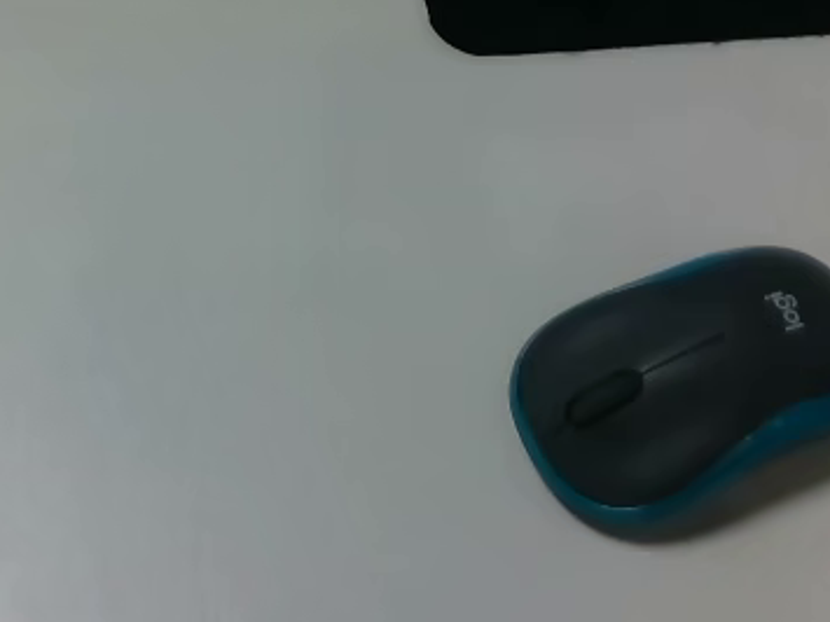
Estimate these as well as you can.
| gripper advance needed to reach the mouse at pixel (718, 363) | 206 millimeters |
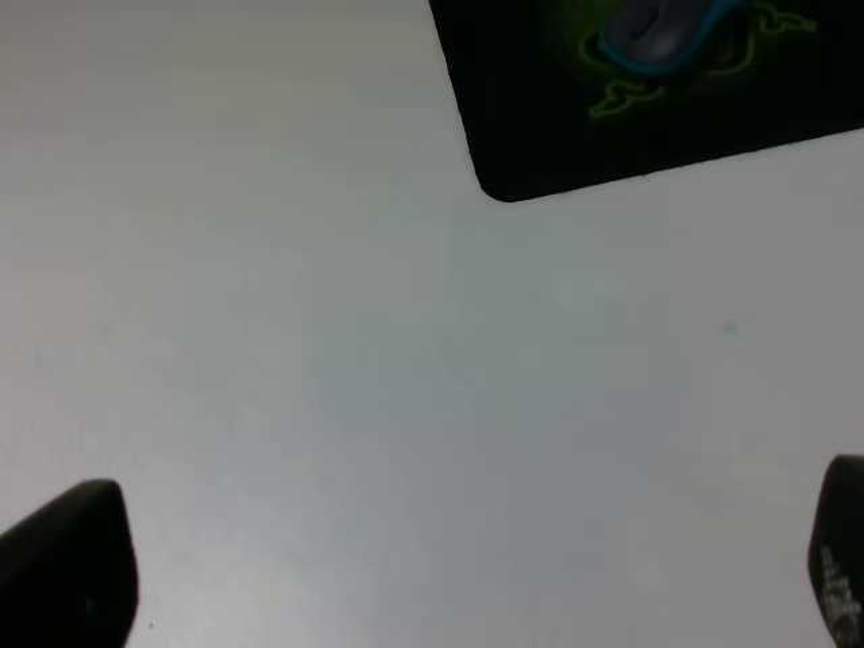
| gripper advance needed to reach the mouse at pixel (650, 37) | 402 millimeters |
